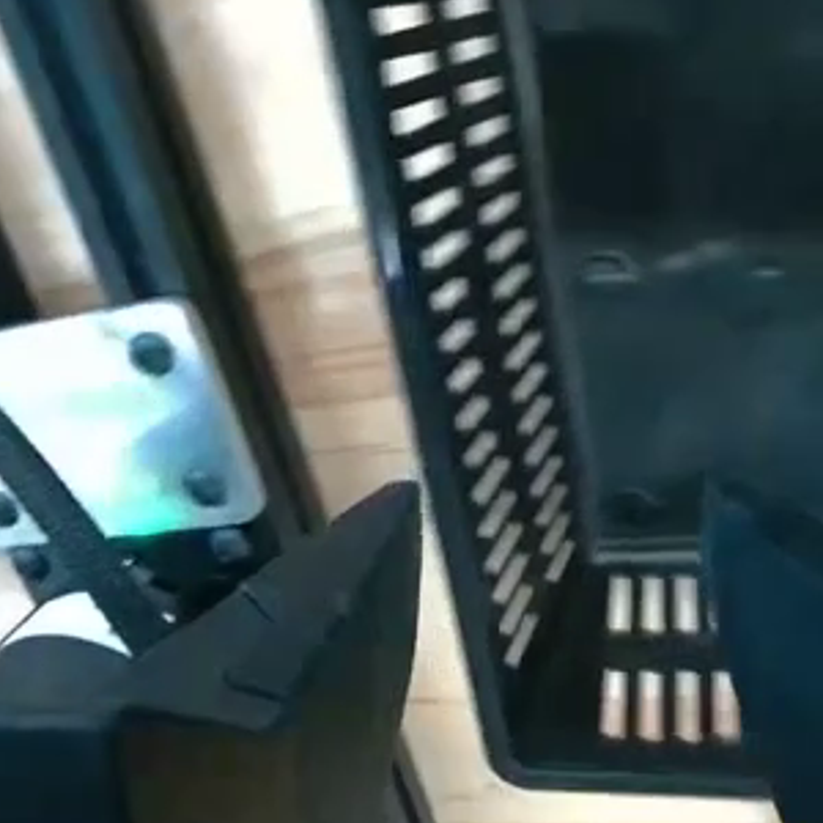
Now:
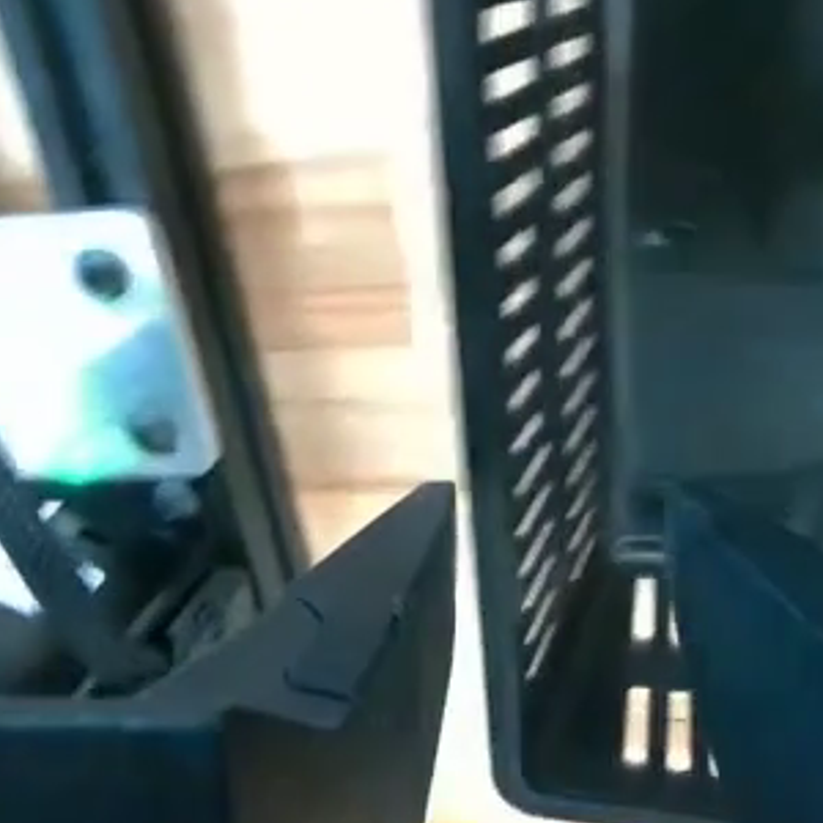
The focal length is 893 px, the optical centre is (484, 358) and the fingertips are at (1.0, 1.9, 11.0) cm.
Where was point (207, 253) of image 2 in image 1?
[238, 330]
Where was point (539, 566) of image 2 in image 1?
[507, 566]
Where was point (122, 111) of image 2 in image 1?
[157, 217]
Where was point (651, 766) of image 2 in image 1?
[630, 740]
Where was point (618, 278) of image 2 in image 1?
[561, 313]
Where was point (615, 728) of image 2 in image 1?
[594, 707]
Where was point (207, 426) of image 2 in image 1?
[251, 479]
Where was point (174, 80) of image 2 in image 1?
[198, 188]
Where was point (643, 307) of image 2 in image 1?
[588, 336]
